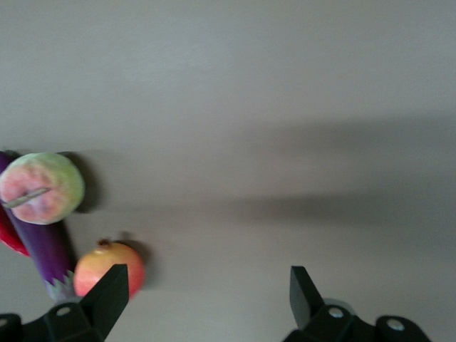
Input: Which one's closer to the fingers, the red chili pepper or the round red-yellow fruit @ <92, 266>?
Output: The round red-yellow fruit
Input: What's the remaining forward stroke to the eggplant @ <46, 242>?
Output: 7.3 inches
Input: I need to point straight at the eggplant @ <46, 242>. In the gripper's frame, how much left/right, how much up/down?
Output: 8.8 inches to the left; 2.1 inches down
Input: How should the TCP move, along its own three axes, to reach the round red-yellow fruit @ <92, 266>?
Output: 5.7 inches to the left; 2.6 inches down; 5.6 inches forward
